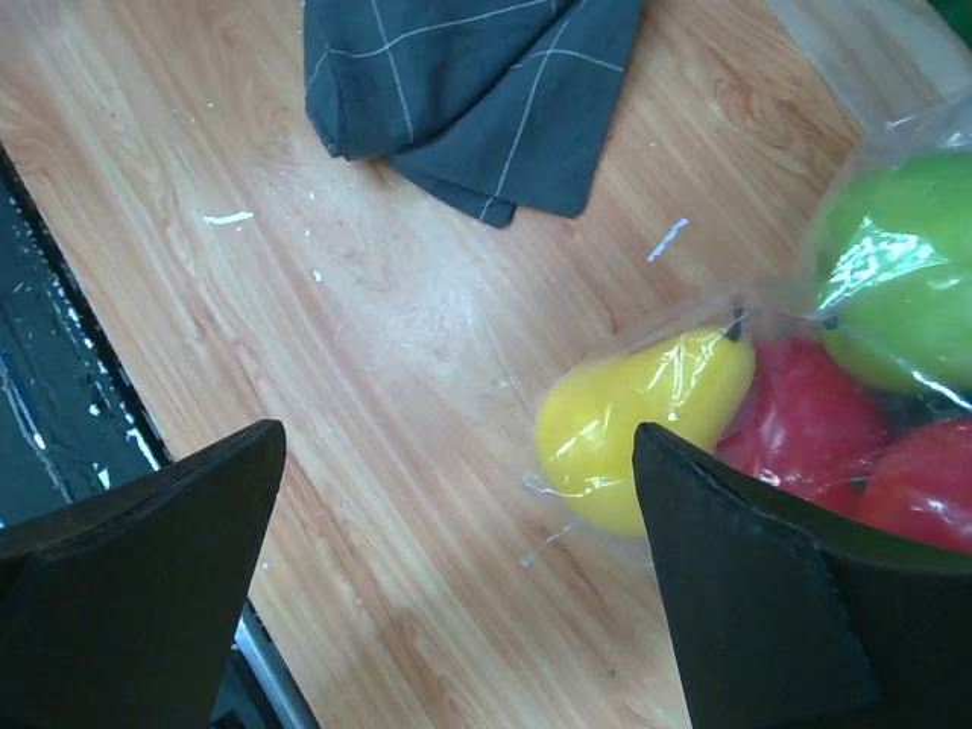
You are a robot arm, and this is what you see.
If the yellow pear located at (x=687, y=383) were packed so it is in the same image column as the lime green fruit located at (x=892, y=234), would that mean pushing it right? Yes
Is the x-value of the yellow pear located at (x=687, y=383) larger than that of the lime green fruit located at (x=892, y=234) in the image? No
